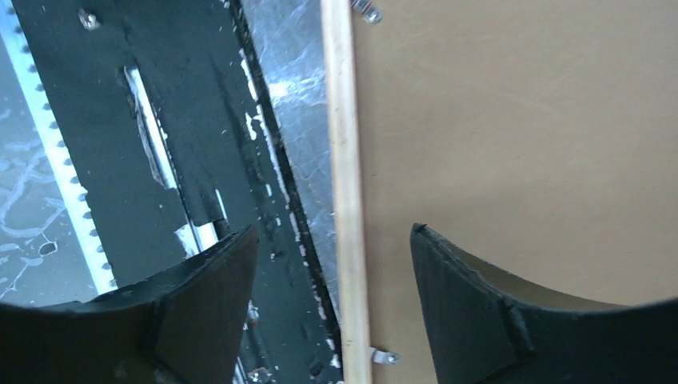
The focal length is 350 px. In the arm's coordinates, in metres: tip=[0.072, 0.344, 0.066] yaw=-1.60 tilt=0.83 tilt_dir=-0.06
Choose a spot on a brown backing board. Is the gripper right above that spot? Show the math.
Brown backing board: at (519, 91)
Spot straight below the gripper: (331, 218)
Error right in the image ≈ 0.111 m
Error up in the image ≈ 0.074 m
Image right, in the arm's axes = (cos(yaw), sin(yaw)) = (cos(-1.60), sin(-1.60)) = (-0.029, -1.000)
Image up, in the arm's axes = (-sin(yaw), cos(yaw)) = (1.000, -0.029)
Move = error right × image right + error up × image up = 0.111 × (-0.029, -1.000) + 0.074 × (1.000, -0.029) = (0.071, -0.113) m
New position = tip + move = (0.072, 0.344) + (0.071, -0.113) = (0.143, 0.231) m
Distance to move = √(0.071² + (-0.113)²) = 0.133 m
Lined up (within 0.02 m)? 0.133 ≥ 0.02, so no
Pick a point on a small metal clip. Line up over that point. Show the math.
Small metal clip: at (382, 358)
Spot straight below the gripper: (331, 218)
Error right in the image ≈ 0.030 m
Error up in the image ≈ -0.085 m
Image right, in the arm's axes = (cos(yaw), sin(yaw)) = (cos(-1.60), sin(-1.60)) = (-0.029, -1.000)
Image up, in the arm's axes = (-sin(yaw), cos(yaw)) = (1.000, -0.029)
Move = error right × image right + error up × image up = 0.030 × (-0.029, -1.000) + (-0.085) × (1.000, -0.029) = (-0.086, -0.028) m
New position = tip + move = (0.072, 0.344) + (-0.086, -0.028) = (-0.014, 0.316) m
Distance to move = √((-0.086)² + (-0.028)²) = 0.090 m
Already lined up (within 0.02 m)? 0.090 ≥ 0.02, so no
